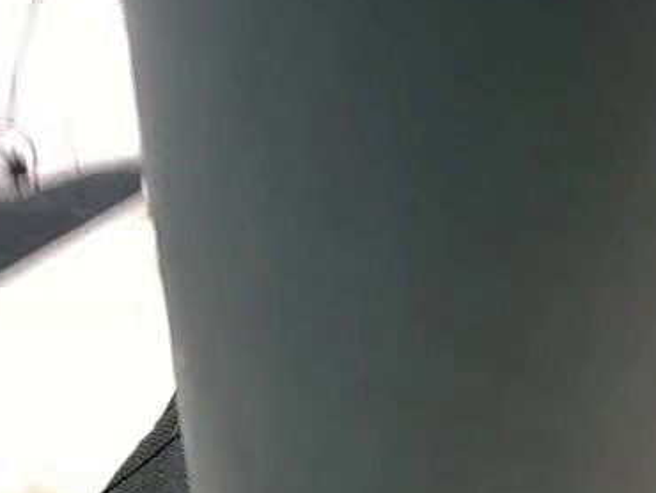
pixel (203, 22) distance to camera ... 4.5 centimetres
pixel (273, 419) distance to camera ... 5.3 centimetres
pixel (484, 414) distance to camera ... 4.8 centimetres
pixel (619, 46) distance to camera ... 3.8 centimetres
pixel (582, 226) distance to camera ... 4.2 centimetres
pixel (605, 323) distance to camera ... 4.5 centimetres
